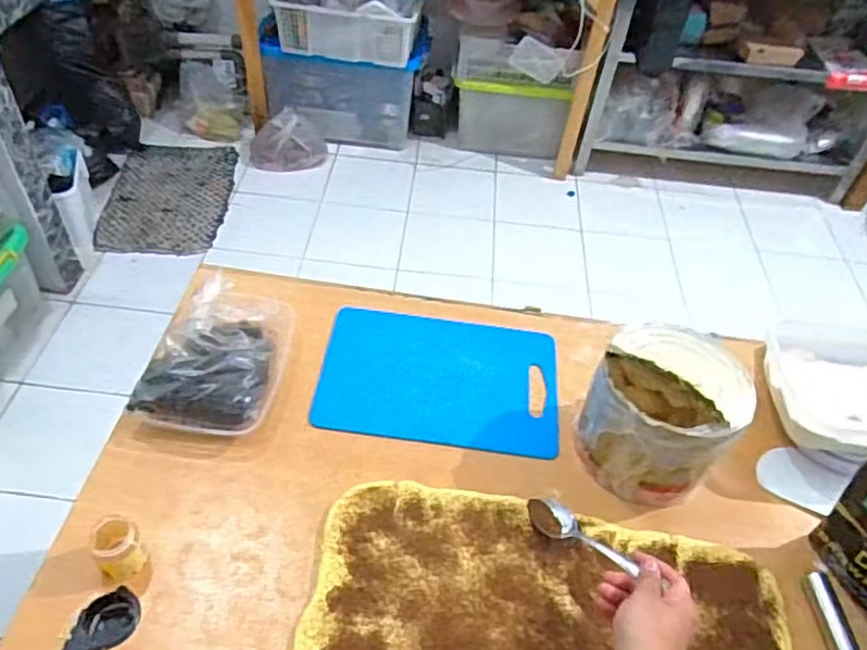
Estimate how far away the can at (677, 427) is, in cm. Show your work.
Endpoints: (660, 323), (660, 508)
Physical size ≈ 20.1 cm
Apparent size = 508 − 323 = 185 px
Focal length ≈ 660 px
Distance = focal length × physical size ÷ apparent size = 660 × 20.1 ÷ 185 = 71.7 cm
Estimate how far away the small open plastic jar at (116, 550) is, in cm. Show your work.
Endpoints: (119, 515), (119, 585)
Physical size ≈ 6.6 cm
Apparent size = 585 − 515 = 70 px
Distance = focal length × physical size ÷ apparent size = 660 × 6.6 ÷ 70 = 62.2 cm
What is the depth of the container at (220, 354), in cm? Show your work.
Endpoints: (226, 277), (153, 424)
Physical size ≈ 19.5 cm
Apparent size = √((226 − 153)² + (424 − 277)²) = 164 px
Distance = focal length × physical size ÷ apparent size = 660 × 19.5 ÷ 164 = 78.5 cm
